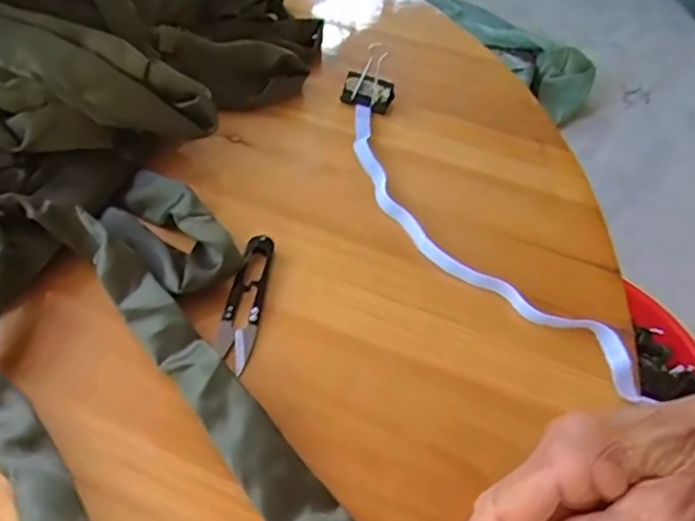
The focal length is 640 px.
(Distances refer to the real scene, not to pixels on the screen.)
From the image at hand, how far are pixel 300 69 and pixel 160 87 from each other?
133 millimetres

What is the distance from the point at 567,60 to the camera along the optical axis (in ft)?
6.003

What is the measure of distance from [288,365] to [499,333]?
0.132 m

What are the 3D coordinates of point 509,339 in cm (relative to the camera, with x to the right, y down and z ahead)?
(10.0, 4.9, 39.2)

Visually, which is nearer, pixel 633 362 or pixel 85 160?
pixel 633 362

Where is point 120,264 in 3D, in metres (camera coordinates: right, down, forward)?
(-0.138, 0.002, 0.386)

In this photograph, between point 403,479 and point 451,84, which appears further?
point 451,84

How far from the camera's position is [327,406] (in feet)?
1.160

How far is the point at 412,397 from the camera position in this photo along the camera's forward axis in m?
0.360

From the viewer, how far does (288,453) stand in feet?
1.057

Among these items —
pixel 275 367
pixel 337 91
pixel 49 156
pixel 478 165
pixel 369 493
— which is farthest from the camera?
pixel 337 91

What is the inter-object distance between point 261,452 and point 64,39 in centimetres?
32.3

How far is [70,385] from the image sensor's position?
0.349 meters

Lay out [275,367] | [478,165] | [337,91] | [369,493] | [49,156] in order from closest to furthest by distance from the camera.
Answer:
[369,493] < [275,367] < [49,156] < [478,165] < [337,91]

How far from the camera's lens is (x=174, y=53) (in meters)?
0.513

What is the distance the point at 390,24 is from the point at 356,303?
1.158ft

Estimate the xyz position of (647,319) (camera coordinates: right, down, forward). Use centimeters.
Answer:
(52.7, 10.4, 112.4)

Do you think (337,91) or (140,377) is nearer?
(140,377)

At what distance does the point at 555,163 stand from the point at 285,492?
0.338 meters

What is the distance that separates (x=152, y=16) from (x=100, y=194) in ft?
0.579

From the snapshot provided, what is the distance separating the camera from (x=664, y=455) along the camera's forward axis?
0.697ft

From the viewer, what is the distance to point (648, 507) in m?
0.207

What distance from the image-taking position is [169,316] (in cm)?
36.7
